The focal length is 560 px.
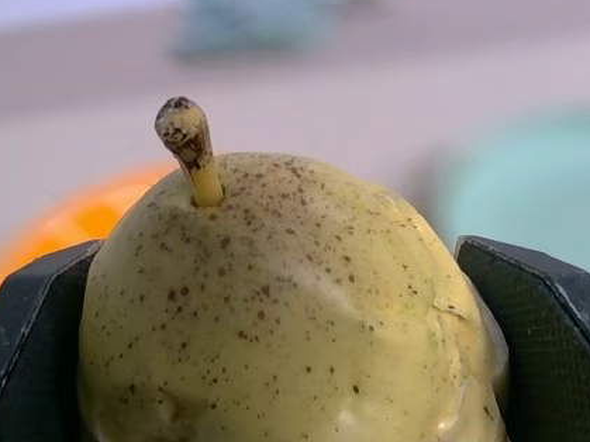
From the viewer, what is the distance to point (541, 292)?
3.05 inches

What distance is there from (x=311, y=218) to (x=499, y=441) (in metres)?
0.038

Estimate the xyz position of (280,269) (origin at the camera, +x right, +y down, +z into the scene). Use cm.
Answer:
(-0.2, 0.6, 6.5)

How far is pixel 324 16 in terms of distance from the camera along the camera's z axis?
44.3 centimetres

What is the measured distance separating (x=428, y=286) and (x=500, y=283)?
0.020 m

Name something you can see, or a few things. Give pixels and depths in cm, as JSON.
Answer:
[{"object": "pale yellow pear", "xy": [286, 348], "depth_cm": 6.2}]

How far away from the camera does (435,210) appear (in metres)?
0.274

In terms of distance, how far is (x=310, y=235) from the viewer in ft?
0.225

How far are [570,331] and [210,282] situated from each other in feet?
0.145

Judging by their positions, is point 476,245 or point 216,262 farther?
point 476,245

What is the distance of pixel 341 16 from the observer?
0.480 metres

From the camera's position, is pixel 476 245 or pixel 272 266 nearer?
pixel 272 266

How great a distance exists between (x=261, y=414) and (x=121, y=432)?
0.060 ft

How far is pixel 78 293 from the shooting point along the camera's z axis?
7.7 centimetres

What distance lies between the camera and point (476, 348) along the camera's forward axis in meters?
0.075

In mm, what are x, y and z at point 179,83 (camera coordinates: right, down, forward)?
(-84, -101, 399)

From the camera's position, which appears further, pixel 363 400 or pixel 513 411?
pixel 513 411

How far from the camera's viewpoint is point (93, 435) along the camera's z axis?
69 millimetres
